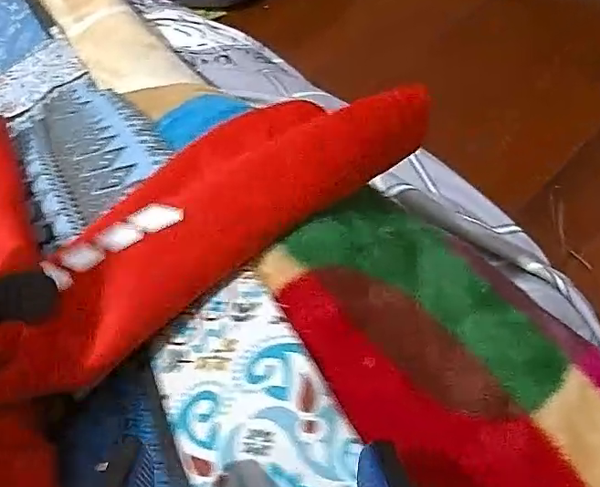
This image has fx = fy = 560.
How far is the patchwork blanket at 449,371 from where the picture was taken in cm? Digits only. 14.5
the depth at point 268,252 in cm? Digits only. 18.7
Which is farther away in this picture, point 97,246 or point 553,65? point 553,65
